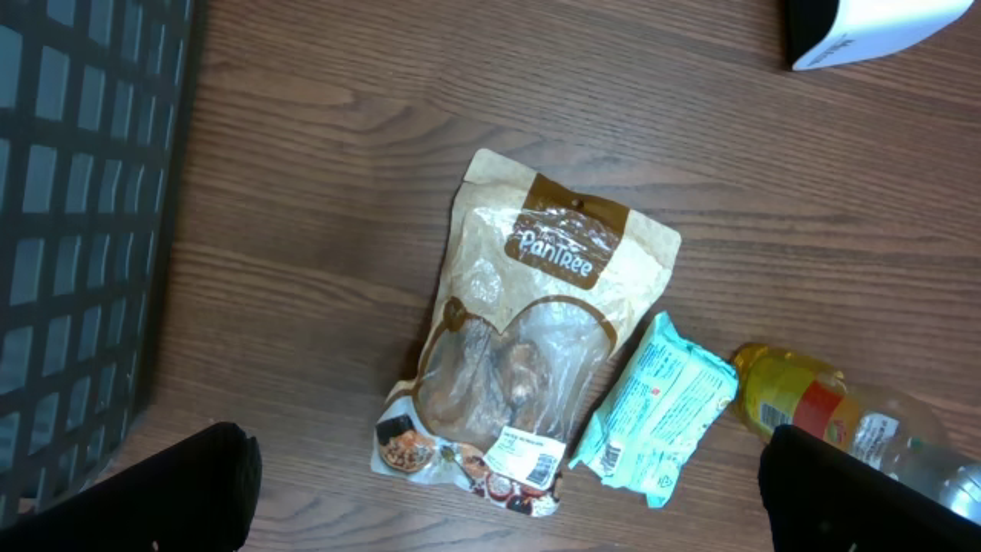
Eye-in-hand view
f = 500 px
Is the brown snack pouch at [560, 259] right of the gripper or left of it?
right
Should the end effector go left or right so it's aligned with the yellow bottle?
right
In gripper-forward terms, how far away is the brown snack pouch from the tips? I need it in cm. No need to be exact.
24 cm
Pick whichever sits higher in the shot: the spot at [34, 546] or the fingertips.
the fingertips
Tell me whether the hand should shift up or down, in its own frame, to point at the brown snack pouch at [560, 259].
down
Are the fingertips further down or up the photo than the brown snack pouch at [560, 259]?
down
